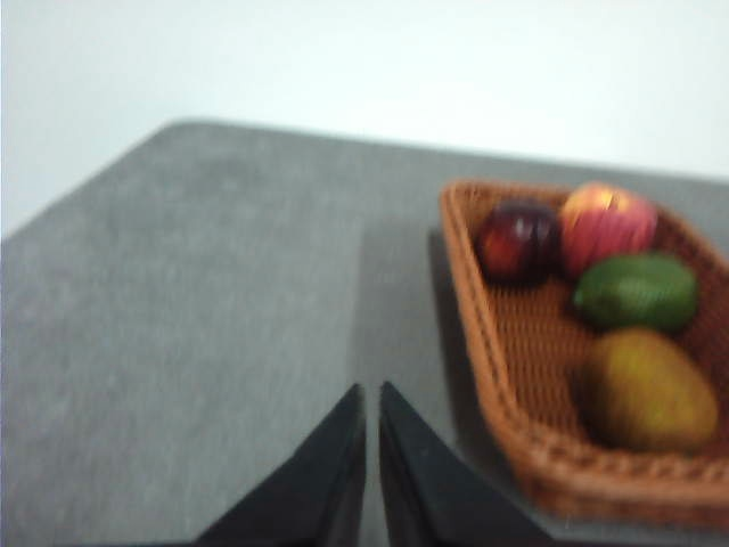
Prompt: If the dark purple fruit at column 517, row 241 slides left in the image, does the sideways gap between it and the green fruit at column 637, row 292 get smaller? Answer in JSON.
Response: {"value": "no"}

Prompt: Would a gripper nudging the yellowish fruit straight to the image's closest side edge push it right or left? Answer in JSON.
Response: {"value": "right"}

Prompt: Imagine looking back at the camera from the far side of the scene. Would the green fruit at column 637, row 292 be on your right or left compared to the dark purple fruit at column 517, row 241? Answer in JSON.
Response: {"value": "left"}

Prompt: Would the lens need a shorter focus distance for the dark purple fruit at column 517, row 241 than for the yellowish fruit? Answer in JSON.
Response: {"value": "no"}

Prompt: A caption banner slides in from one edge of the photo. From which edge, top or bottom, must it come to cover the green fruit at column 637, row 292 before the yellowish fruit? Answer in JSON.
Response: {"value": "top"}

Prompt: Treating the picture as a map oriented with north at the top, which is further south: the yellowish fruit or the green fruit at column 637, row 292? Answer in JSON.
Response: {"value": "the yellowish fruit"}

